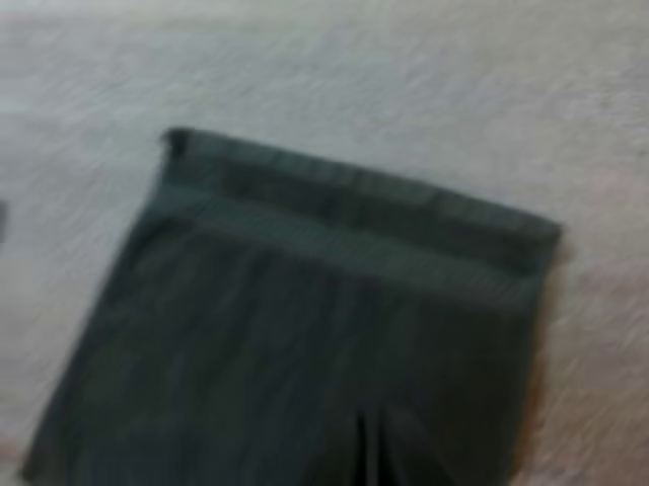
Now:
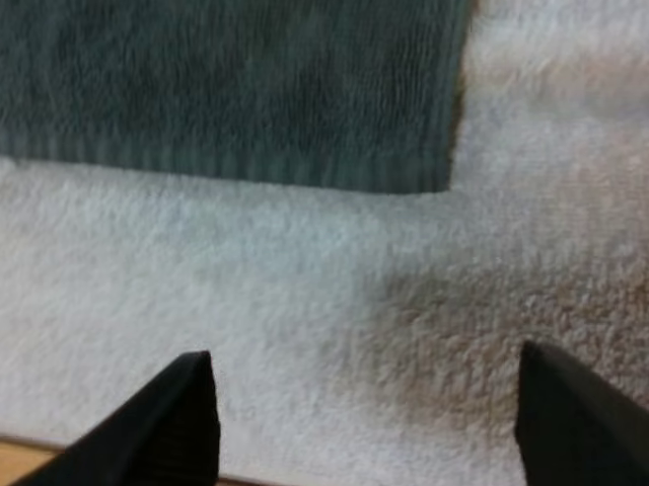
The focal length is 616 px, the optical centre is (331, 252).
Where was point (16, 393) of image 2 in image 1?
out of view
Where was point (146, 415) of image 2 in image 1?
on the gripper
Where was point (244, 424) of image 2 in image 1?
out of view
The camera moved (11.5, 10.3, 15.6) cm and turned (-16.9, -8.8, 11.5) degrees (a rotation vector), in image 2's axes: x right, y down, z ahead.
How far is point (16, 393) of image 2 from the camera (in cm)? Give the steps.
Same point in image 1: out of view, so can't triangulate
Depth by eye ≈ 28.4 cm
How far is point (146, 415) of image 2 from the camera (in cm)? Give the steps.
Same point in image 1: it moves with the camera, so can't triangulate
Depth by eye ≈ 9.0 cm
